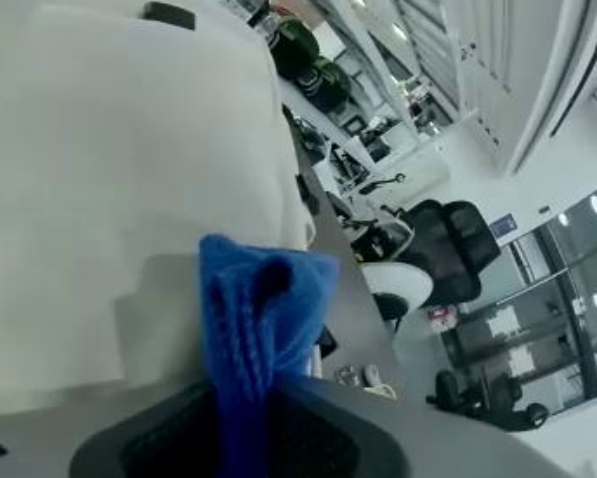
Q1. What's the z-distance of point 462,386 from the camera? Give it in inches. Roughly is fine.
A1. 176 in.

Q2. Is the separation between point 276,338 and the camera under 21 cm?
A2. Yes.

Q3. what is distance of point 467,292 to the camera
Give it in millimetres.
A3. 1068 mm.

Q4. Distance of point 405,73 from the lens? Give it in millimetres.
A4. 5144 mm.

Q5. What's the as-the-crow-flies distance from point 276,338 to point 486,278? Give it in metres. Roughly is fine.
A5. 5.77 m.

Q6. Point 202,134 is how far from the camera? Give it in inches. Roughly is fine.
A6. 4 in.

